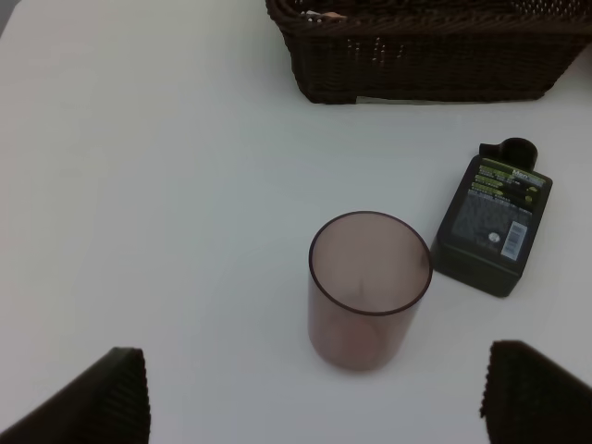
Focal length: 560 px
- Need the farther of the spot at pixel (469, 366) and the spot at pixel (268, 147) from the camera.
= spot at pixel (268, 147)
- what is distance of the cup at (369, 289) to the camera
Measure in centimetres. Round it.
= 37
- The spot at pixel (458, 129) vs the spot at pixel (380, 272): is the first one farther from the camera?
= yes
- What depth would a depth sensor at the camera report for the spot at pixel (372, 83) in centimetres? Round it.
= 49
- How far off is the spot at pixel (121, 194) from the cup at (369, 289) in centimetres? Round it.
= 21
